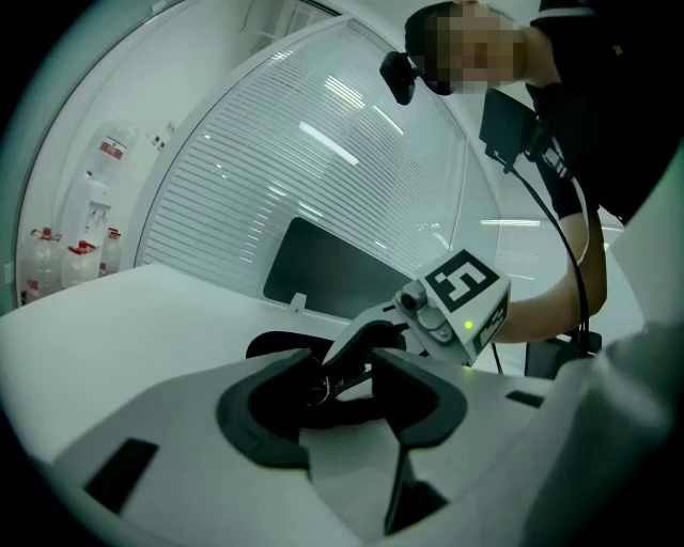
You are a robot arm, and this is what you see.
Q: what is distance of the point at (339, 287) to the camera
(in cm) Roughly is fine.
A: 46 centimeters
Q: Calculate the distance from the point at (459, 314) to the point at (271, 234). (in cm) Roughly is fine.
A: 40 centimeters
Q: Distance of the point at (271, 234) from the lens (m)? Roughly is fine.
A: 0.38 meters
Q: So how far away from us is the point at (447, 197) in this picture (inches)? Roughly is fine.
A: 27 inches
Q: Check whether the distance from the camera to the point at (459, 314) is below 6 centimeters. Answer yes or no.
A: no
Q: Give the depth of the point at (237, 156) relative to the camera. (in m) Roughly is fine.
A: 0.31 meters
